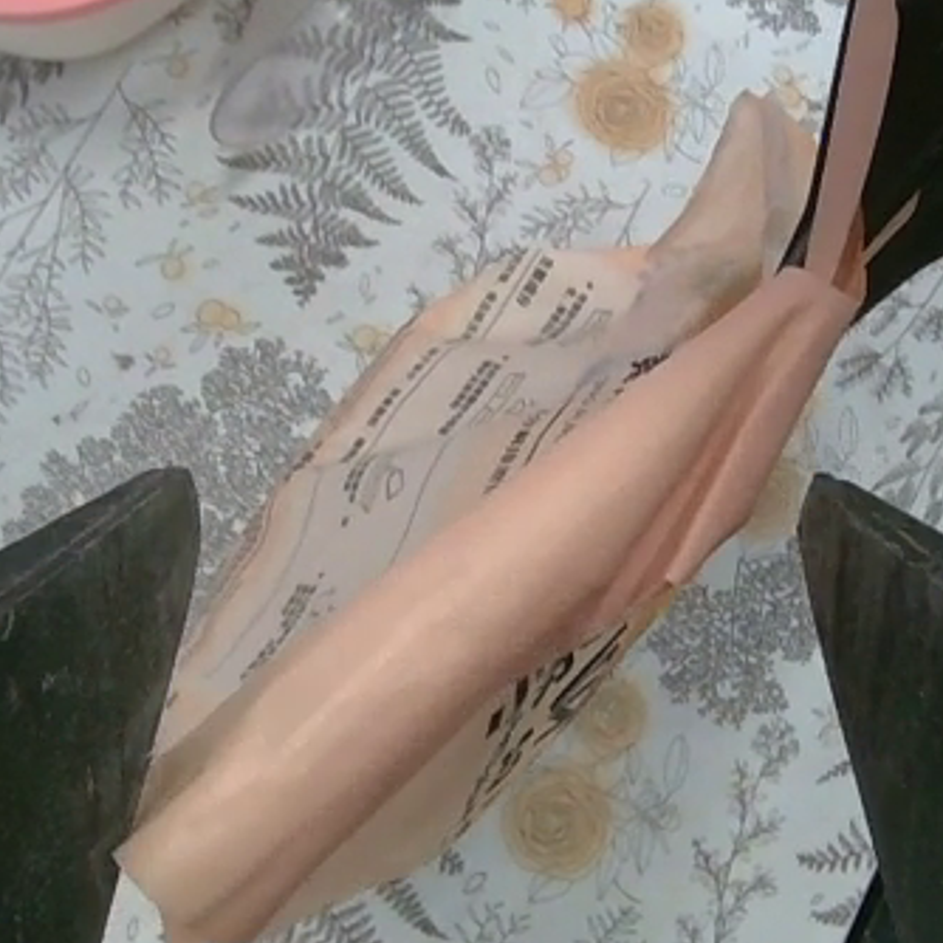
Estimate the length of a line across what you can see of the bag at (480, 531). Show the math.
Real size ≈ 14.1 cm
Edges: (154, 901), (888, 69)
Apparent size = √((888 - 154)² + (901 - 69)²) = 1109 px
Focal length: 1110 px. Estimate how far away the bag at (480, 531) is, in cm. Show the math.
Depth = focal length × real size / apparent size = 1110 × 14.1 / 1109 = 14.1 cm
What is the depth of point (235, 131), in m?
0.451
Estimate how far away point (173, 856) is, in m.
0.116
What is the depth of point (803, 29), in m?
0.507
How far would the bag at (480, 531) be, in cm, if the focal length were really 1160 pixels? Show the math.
Depth = focal length × real size / apparent size = 1160 × 14.1 / 1109 = 14.7 cm
